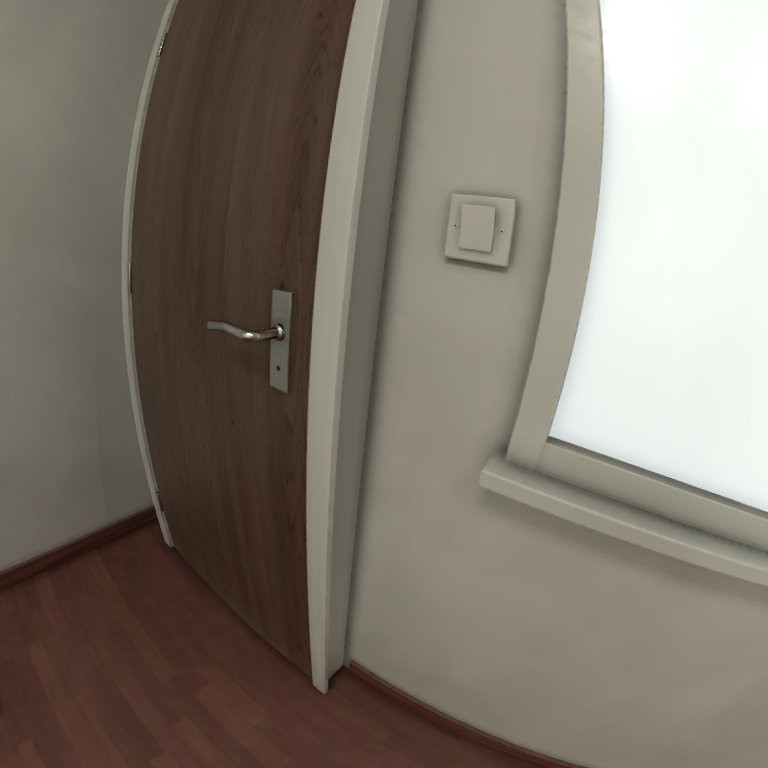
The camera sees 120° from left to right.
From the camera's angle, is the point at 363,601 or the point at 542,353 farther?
the point at 363,601

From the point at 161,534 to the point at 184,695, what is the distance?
744mm

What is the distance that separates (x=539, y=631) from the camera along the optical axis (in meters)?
0.498

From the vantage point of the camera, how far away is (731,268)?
0.839 ft

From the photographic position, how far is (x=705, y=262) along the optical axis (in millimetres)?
274

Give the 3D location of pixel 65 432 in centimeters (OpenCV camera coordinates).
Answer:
(-111.2, 16.9, 93.1)

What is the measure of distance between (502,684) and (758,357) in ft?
2.501

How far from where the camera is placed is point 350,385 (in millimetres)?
530

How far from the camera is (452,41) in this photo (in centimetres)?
35.5

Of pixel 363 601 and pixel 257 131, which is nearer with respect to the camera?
pixel 257 131

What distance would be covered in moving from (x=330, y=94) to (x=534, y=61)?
27.1cm

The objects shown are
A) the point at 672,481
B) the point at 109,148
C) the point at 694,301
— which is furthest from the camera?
the point at 109,148

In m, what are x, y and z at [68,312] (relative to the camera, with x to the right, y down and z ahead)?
(-1.017, -0.230, 0.857)

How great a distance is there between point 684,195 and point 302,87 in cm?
50.9

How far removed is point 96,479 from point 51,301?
683 millimetres

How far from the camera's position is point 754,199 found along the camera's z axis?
0.702 feet

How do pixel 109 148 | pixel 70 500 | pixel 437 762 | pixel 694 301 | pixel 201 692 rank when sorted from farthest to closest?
pixel 70 500
pixel 109 148
pixel 201 692
pixel 437 762
pixel 694 301

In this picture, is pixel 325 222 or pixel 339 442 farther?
pixel 339 442

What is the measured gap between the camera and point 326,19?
33.8 cm

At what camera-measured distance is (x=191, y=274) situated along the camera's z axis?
638 millimetres

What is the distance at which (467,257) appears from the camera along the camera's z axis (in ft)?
1.420

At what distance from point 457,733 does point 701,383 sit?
1.074 m

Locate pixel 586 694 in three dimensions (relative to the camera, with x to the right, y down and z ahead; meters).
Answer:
(0.401, 0.615, 0.459)
